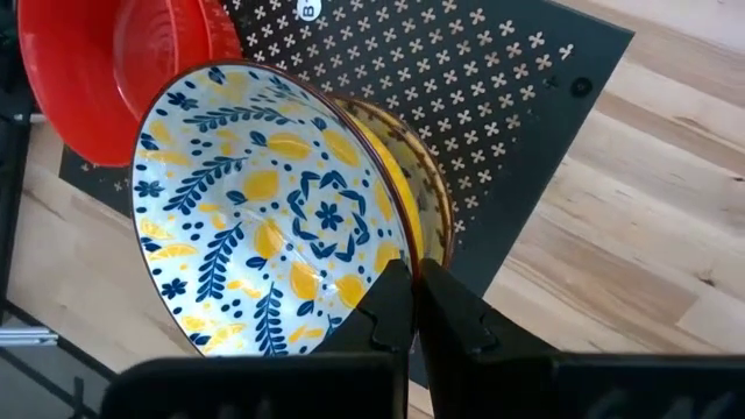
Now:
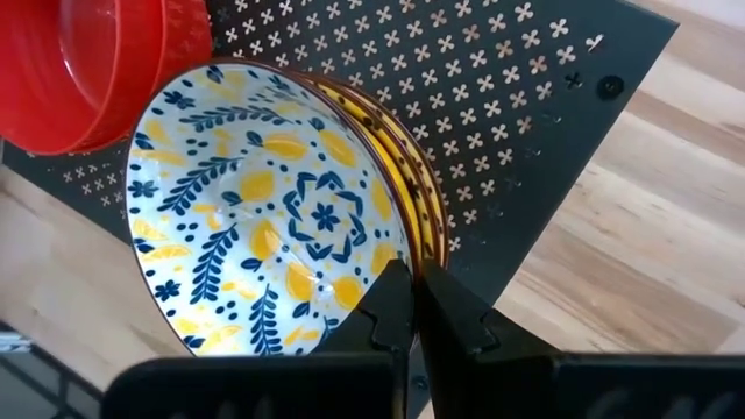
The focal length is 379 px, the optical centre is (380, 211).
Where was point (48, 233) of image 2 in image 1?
[72, 235]
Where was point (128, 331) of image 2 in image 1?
[147, 324]
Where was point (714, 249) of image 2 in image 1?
[675, 230]
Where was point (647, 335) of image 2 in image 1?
[617, 308]
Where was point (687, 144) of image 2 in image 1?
[647, 136]
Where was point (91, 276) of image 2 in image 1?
[112, 274]
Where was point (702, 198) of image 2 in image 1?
[663, 184]
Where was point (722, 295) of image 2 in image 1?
[684, 271]
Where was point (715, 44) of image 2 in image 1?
[666, 47]
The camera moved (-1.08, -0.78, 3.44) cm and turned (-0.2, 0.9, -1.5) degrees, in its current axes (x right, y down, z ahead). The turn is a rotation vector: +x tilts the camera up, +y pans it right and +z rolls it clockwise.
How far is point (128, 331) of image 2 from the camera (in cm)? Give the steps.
Match in image 1: (147, 324)
Lens distortion: small
Corrected for the turn = (147, 324) rotated by (0.2, -0.9, 1.5) degrees = (136, 317)
Shift in y = 317 − 331 = -14 px
Pixels from centre = 317 − 211 = 106 px
Depth = (focal length × move down − pixels from centre × move ahead) ÷ shift = (379 × (-0.78) − 106 × 3.44) ÷ (-14) = (-295.62 − 364.64) ÷ (-14) = -660.26 ÷ (-14) = 47.2 cm
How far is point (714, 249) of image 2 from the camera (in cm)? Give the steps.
Match in image 1: (675, 230)
Lens distortion: small
Corrected for the turn = (675, 230) rotated by (0.2, -0.9, 1.5) degrees = (665, 236)
Shift in x = 665 − 714 = -49 px
Pixels from centre = 665 − 380 = 285 px
Depth = (focal length × move right − pixels from centre × move ahead) ÷ shift = (379 × (-1.08) − 285 × 3.44) ÷ (-49) = (-409.32 − 980.4) ÷ (-49) = -1389.72 ÷ (-49) = 28.4 cm
